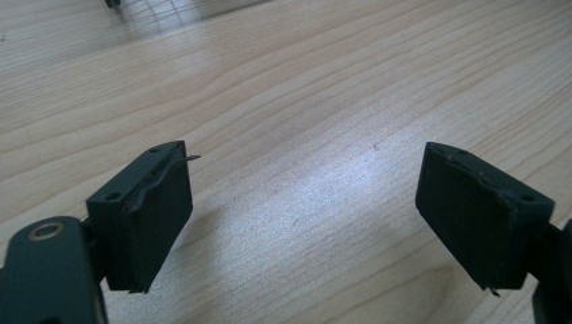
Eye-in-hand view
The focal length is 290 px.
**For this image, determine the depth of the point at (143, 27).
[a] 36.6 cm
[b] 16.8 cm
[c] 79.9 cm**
[b] 16.8 cm

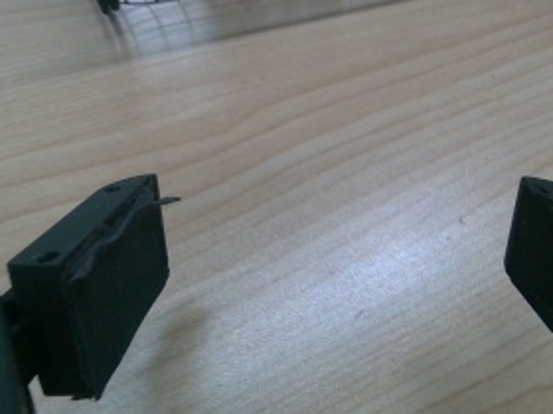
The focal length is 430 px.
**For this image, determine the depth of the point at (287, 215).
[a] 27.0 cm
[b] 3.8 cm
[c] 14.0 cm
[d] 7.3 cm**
[c] 14.0 cm

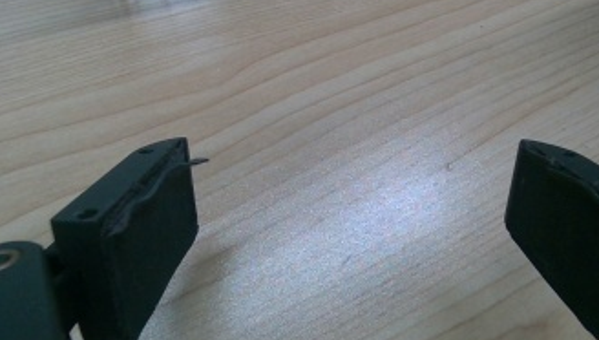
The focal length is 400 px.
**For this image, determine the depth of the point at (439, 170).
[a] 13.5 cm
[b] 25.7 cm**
[a] 13.5 cm

